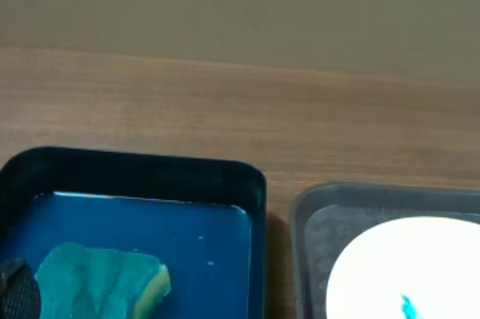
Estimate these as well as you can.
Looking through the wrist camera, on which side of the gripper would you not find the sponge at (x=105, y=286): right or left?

Right

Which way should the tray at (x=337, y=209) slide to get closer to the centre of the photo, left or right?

Left

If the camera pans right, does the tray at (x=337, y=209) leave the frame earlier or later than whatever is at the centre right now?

Later

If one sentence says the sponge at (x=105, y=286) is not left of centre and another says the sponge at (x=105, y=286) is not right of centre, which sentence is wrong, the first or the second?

The first

